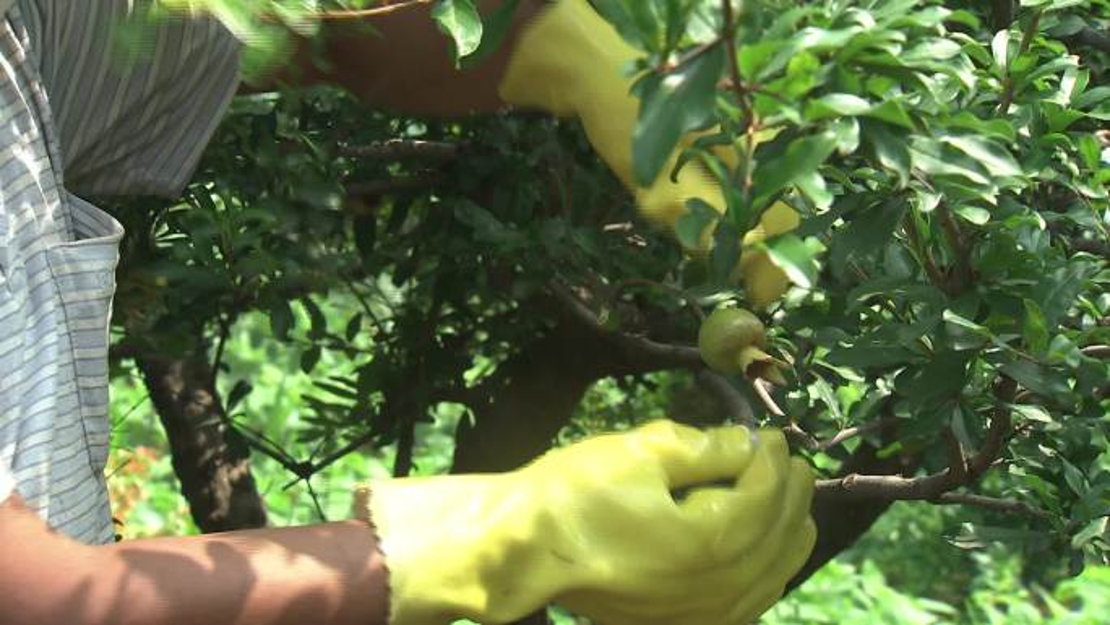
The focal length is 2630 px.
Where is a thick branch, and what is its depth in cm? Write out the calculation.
Location: (203, 445)
Edge pixels: (164, 356), (240, 528)
Size in the image = √((240 − 164)² + (528 − 356)²) = 188 px
Real size ≈ 17.3 cm
Depth = focal length × real size / size in the image = 2630 × 17.3 / 188 = 242.0 cm
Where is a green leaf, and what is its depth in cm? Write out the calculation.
Location: (674, 112)
Edge pixels: (635, 176), (718, 46)
Size in the image = √((718 − 635)² + (176 − 46)²) = 154 px
Real size ≈ 7.3 cm
Depth = focal length × real size / size in the image = 2630 × 7.3 / 154 = 124.7 cm
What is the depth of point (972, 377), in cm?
155.0
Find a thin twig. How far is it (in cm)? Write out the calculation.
Location: (940, 478)
Edge pixels: (825, 495), (1010, 429)
Size in the image = √((1010 − 825)² + (495 − 429)²) = 196 px
Real size ≈ 12.1 cm
Depth = focal length × real size / size in the image = 2630 × 12.1 / 196 = 162.4 cm
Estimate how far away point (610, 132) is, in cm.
164.0
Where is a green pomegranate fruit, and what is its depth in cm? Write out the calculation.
Location: (737, 344)
Edge pixels: (705, 320), (784, 380)
Size in the image = √((784 − 705)² + (380 − 320)²) = 99 px
Real size ≈ 5.9 cm
Depth = focal length × real size / size in the image = 2630 × 5.9 / 99 = 156.7 cm
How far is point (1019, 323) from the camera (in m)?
1.49
